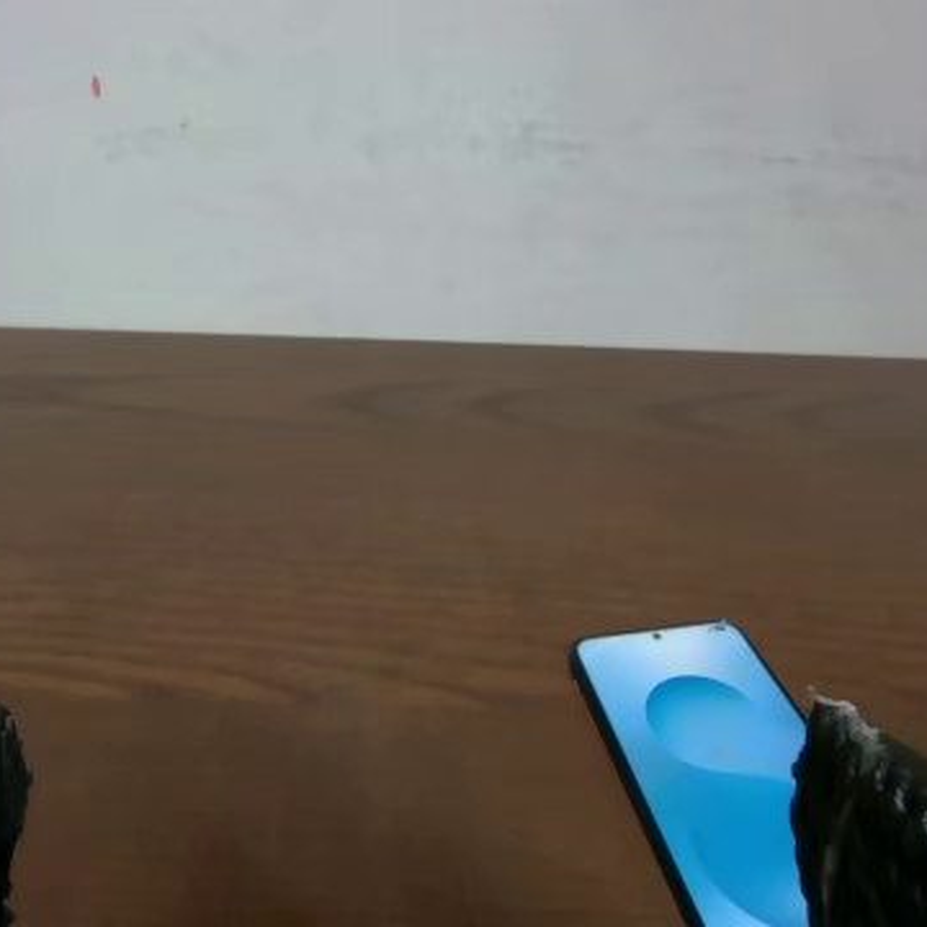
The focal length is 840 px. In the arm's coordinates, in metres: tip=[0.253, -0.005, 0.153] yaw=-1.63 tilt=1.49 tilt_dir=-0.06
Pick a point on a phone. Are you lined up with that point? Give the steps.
Phone: pixel (696, 717)
Where the gripper would land if lowered straight down: below the image
Error right in the image ~ 0.108 m
Error up in the image ~ 0.157 m
Image right, in the arm's axes = (cos(yaw), sin(yaw)) = (cos(-1.63), sin(-1.63)) = (-0.059, -0.998)
Image up, in the arm's axes = (-sin(yaw), cos(yaw)) = (0.998, -0.059)
Move = error right * image right + error up * image up = 0.108 * (-0.059, -0.998) + 0.157 * (0.998, -0.059) = (0.150, -0.117) m
Goal = tip + move = (0.253, -0.005) + (0.150, -0.117) = (0.403, -0.122) m
Length of the move = sqrt(0.150**2 + (-0.117)**2) = 0.190 m
Lined up (within 0.02 m)? 0.190 >= 0.02, so no
